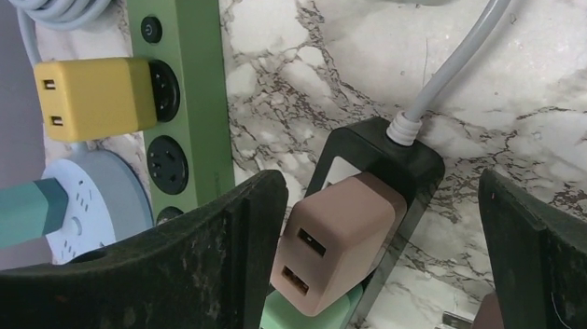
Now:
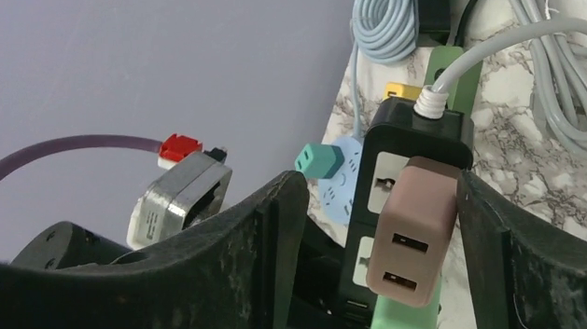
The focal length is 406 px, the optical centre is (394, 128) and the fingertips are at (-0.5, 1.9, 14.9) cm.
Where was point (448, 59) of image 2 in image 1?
out of view
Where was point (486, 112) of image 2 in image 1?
[245, 70]
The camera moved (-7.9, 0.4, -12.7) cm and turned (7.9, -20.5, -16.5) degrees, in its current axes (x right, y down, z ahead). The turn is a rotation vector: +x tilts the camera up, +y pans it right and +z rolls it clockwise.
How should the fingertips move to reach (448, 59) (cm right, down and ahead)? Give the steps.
Same point in image 1: out of view, so can't triangulate
Depth ≈ 39.3 cm
Right of the camera = (x - centre x) * depth / focal length = (448 - 394) * 39.3 / 406 = 5.2 cm
Down from the camera = (y - centre y) * depth / focal length = (59 - 128) * 39.3 / 406 = -6.7 cm
From the fingertips = (right, down, depth) - fingertips = (5.2, -6.7, 39.3) - (-0.5, 1.9, 14.9) = (5.7, -8.6, 24.4) cm
Between the fingers? no
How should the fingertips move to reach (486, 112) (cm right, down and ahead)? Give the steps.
Same point in image 1: (245, 70)
Lens distortion: small
Corrected for the turn = (245, 70) rotated by (-7.9, 20.5, 16.5) degrees = (409, 111)
Shift in x = 409 - 486 = -77 px
Pixels from centre = 409 - 394 = 15 px
Depth = (focal length * move right - pixels from centre * move ahead) / shift = (406 * (-7.9) - 15 * (-12.7)) / (-77) = (-3207.4 - (-190.5)) / (-77) = -3016.9 / (-77) = 39.2 cm
Right of the camera = (x - centre x) * depth / focal length = (486 - 394) * 39.2 / 406 = 8.9 cm
Down from the camera = (y - centre y) * depth / focal length = (112 - 128) * 39.2 / 406 = -1.5 cm
From the fingertips = (right, down, depth) - fingertips = (8.9, -1.5, 39.2) - (-0.5, 1.9, 14.9) = (9.4, -3.4, 24.3) cm
Between the fingers? no
